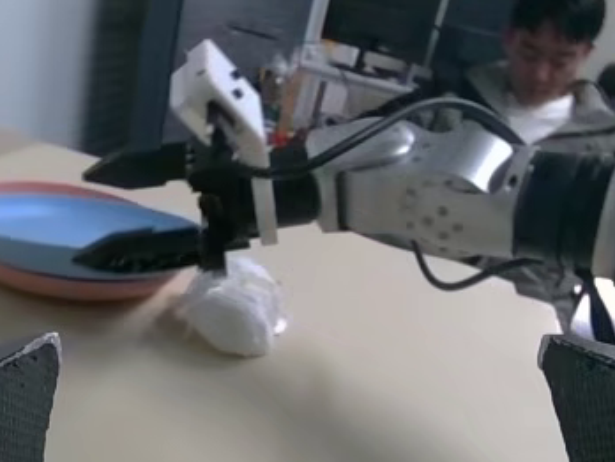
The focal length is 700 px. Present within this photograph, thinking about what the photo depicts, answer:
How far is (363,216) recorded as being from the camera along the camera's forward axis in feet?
1.346

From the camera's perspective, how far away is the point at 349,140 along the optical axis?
16.02 inches

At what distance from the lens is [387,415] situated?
1.420ft

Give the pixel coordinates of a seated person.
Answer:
[554,38]

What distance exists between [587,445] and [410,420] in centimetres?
35.9

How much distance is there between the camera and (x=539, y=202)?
372 millimetres

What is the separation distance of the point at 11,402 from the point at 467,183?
316 millimetres

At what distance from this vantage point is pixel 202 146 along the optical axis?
1.345 feet

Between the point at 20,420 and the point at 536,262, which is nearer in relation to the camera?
the point at 20,420

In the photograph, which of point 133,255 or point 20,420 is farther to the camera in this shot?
point 133,255

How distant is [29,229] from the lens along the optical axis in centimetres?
55.0

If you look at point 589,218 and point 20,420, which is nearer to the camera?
point 20,420

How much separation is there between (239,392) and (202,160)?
0.141 meters

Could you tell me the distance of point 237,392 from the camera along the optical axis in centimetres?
41.6

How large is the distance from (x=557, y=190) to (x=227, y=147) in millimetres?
176

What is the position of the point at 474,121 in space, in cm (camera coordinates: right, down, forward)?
(9.2, -6.0, 40.6)

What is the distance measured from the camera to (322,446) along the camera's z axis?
0.384 metres

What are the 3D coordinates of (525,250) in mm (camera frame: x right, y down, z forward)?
(115, 11, 383)
